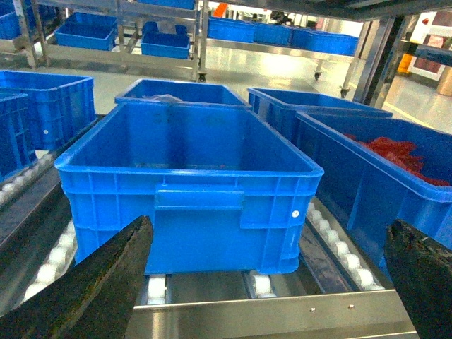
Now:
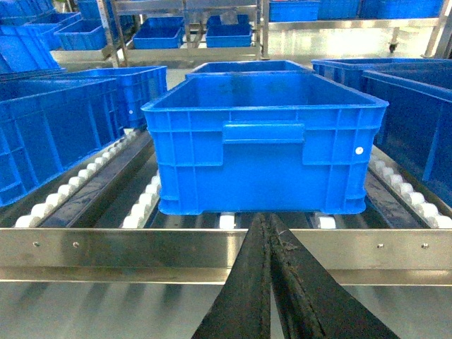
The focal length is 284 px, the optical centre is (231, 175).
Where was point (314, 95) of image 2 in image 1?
[251, 133]
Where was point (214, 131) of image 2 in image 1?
[145, 194]
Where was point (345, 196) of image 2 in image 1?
[281, 256]
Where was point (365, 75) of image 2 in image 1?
[298, 116]
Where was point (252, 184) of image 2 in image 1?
[186, 247]
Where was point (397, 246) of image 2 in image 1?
[327, 308]
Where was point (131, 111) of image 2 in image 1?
[46, 132]
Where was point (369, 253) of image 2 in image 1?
[301, 317]
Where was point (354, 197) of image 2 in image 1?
[288, 257]
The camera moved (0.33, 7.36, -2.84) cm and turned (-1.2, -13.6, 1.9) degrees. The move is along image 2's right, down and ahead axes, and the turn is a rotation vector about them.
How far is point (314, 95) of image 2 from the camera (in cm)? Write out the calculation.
Same point in image 1: (251, 133)
Lens distortion: small
With the camera's turn undone = (251, 133) rotated by (1.2, 13.6, -1.9) degrees = (320, 123)
Disparity in y = 123 - 95 = 28 px
Pixels from centre = 123 - 175 = -52 px
Depth = (focal length · move down - pixels from centre · move ahead) / disparity = (284 · 7.36 - (-52) · (-2.84)) / 28 = (2090.24 - 147.68) / 28 = 1942.56 / 28 = 69.4 cm
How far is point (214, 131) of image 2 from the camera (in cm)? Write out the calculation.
Same point in image 1: (145, 194)
Lens distortion: small
With the camera's turn undone = (145, 194) rotated by (1.2, 13.6, -1.9) degrees = (215, 189)
Disparity in y = 189 - 131 = 58 px
Pixels from centre = 189 - 175 = 14 px
Depth = (focal length · move down - pixels from centre · move ahead) / disparity = (284 · 7.36 - 14 · (-2.84)) / 58 = (2090.24 - (-39.76)) / 58 = 2130 / 58 = 36.7 cm
